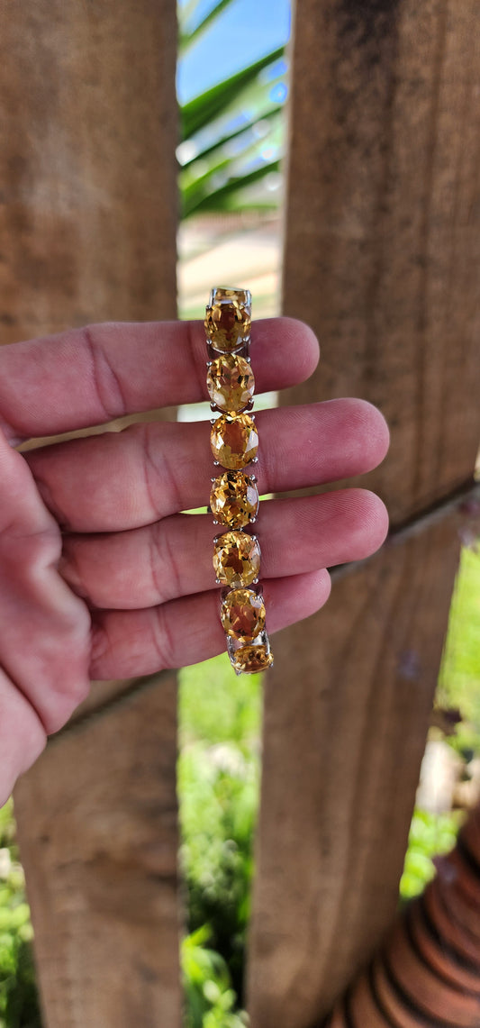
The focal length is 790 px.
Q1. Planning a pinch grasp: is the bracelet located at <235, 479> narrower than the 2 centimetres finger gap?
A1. yep

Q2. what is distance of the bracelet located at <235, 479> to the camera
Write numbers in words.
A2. sixteen centimetres

